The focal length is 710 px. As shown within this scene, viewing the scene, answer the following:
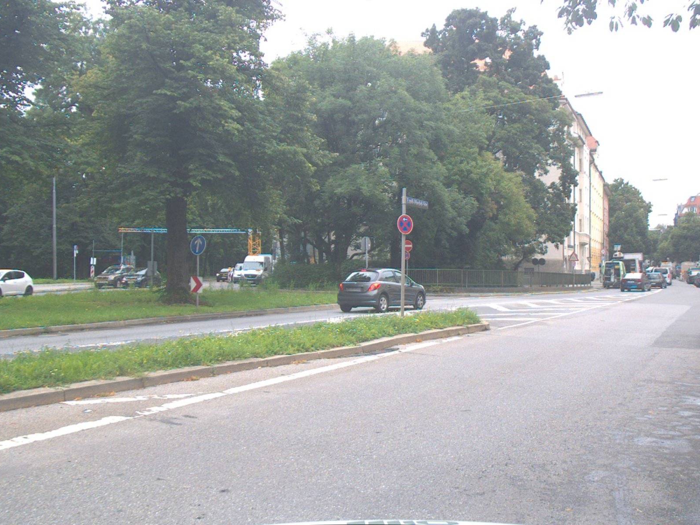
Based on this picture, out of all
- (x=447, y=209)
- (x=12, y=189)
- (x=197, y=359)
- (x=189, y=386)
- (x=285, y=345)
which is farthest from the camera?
(x=447, y=209)

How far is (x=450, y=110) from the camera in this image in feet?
144

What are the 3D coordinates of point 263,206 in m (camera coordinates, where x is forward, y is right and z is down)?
(26.08, -3.17, -1.97)

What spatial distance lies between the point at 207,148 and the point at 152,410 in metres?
18.3

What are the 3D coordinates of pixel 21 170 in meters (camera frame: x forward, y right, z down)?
(23.48, -10.81, -2.88)

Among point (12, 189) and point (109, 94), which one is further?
point (109, 94)

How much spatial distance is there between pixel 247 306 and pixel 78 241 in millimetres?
58312

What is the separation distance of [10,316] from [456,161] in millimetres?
28616

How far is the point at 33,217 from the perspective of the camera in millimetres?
78361

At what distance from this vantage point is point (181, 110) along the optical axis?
2123cm

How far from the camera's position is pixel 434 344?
13.8 m

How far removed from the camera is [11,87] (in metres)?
21.2

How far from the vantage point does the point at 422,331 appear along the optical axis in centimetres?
1465

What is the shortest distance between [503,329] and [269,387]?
997 cm

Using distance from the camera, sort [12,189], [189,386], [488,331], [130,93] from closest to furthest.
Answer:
[189,386] → [488,331] → [130,93] → [12,189]

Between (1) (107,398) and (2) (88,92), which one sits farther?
(2) (88,92)

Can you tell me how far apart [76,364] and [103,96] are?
65.7 ft

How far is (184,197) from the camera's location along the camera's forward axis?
85.0 feet

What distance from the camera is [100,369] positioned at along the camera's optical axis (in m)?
8.56

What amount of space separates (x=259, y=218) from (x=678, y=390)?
1912cm

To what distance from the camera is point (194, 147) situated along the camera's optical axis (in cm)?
2362

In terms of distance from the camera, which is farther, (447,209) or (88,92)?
(447,209)

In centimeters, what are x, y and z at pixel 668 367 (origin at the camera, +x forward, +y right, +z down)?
(1126, 512, 160)
